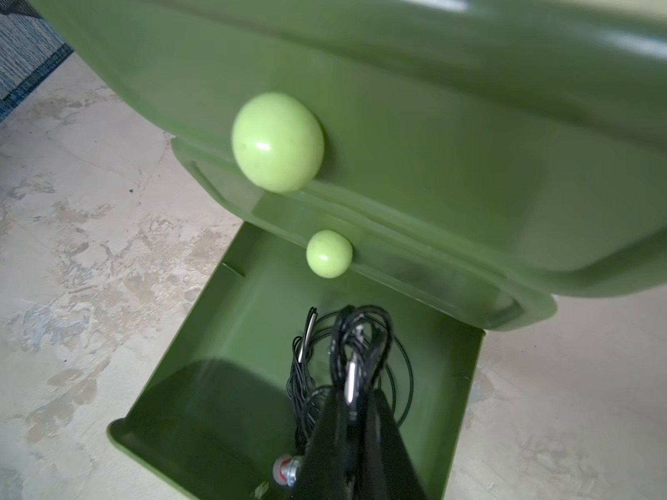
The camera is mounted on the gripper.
What depth does the camera see pixel column 34, row 453 at, in m? -> 0.247 meters.
Ranking pixel column 502, row 309 and pixel column 500, row 425 by distance from the camera, which comes out farther? -> Pixel column 500, row 425.
Depth reading at pixel column 601, row 281, in m? -> 0.066 meters.
which is nearer, pixel column 86, row 436 or pixel column 486, row 439 -> Pixel column 486, row 439.
